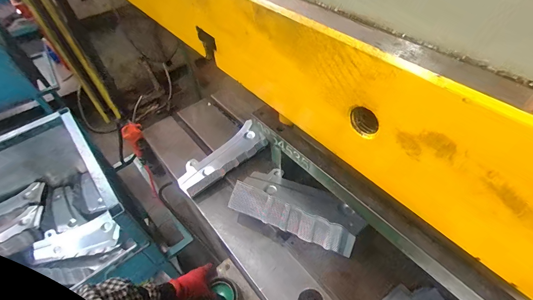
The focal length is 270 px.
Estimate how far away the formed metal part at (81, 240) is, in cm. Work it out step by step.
Edges: (34, 263), (119, 226)
Real size ≈ 35.5 cm
Apparent size = √((119 − 34)² + (263 − 226)²) = 93 px
Depth = focal length × real size ÷ apparent size = 270 × 35.5 ÷ 93 = 103.1 cm
